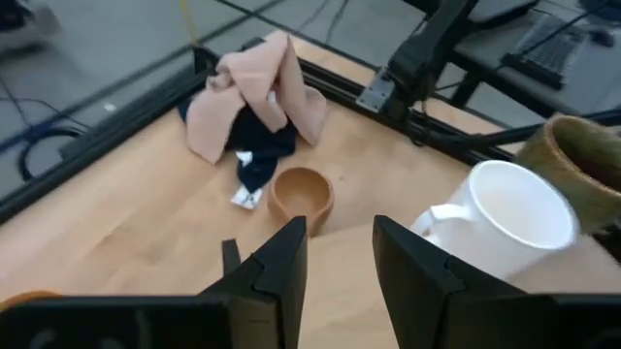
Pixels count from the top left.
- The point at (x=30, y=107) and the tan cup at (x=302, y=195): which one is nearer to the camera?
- The tan cup at (x=302, y=195)
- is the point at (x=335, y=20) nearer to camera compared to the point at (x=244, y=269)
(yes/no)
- No
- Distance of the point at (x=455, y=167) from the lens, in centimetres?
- 61.7 cm
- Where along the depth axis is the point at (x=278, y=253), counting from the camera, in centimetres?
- 7.6 cm
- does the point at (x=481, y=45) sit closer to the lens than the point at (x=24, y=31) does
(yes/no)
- Yes
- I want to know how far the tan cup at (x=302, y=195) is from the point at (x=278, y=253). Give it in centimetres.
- 40.4 cm
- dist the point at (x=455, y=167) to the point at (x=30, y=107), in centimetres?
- 199.4 cm
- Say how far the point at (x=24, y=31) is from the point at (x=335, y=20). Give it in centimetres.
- 207.7 cm
